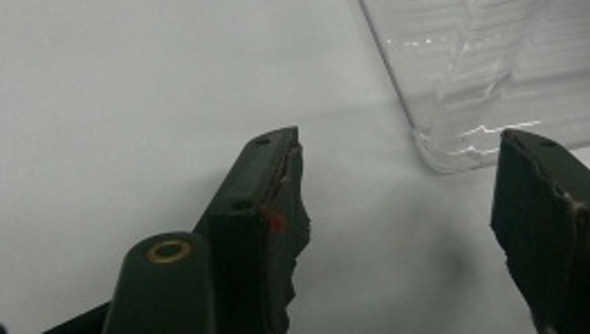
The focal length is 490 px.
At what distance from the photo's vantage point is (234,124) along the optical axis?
0.397 feet

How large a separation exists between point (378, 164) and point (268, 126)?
0.093 ft

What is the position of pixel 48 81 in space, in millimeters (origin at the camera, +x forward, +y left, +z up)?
(127, 60, 21)

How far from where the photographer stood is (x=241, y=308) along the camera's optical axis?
0.226 ft

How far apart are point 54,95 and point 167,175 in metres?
0.036

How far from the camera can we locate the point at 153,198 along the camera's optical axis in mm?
113

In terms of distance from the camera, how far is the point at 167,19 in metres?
0.135

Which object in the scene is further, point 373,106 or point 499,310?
point 373,106

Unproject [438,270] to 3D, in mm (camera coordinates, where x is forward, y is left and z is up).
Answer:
(105, -32, -23)

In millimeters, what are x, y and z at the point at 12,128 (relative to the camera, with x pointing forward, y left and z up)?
(121, 65, 9)

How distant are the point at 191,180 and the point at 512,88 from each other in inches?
3.41

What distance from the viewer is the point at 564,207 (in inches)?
2.54

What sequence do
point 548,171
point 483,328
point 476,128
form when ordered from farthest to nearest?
point 476,128 → point 483,328 → point 548,171

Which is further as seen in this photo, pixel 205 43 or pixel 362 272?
pixel 205 43

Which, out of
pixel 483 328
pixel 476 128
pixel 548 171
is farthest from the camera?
pixel 476 128

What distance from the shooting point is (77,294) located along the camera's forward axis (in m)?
0.104

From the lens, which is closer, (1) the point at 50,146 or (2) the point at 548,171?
(2) the point at 548,171

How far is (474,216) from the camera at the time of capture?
110mm

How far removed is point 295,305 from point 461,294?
3.6 centimetres

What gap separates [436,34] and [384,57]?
1.8 cm

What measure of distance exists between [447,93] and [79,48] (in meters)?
0.096

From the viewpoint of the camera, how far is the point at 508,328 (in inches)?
3.90

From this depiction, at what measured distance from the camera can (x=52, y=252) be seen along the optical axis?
0.108 meters
